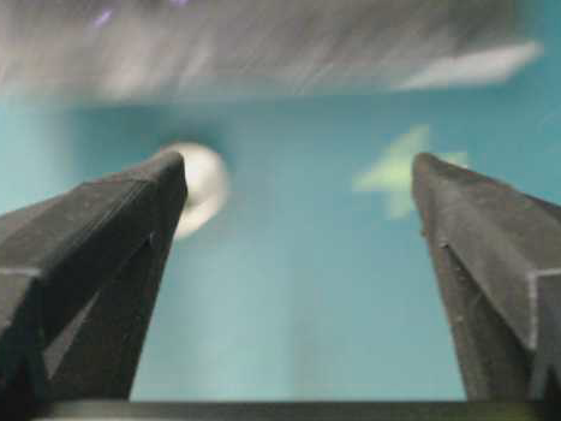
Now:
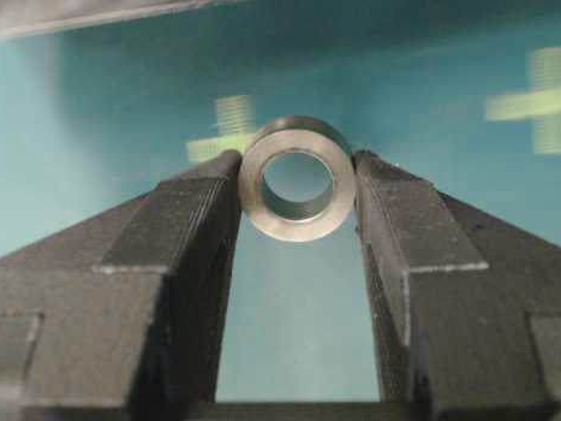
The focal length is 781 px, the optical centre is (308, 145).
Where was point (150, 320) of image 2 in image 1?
on the gripper
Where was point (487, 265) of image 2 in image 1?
on the gripper
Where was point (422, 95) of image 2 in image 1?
[346, 139]
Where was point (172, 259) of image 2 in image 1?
on the gripper
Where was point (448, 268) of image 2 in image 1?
on the gripper
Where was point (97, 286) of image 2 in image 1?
on the gripper
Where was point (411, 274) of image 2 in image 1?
on the gripper
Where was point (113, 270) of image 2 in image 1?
on the gripper
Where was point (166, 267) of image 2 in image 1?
on the gripper
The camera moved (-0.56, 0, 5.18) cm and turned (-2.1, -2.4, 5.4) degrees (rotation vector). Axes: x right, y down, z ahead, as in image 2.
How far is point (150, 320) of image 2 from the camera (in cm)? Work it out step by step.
Same point in image 1: it moves with the camera, so can't triangulate
Depth ≈ 8.7 cm
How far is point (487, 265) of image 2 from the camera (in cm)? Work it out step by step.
Same point in image 1: it moves with the camera, so can't triangulate
Depth ≈ 9.1 cm
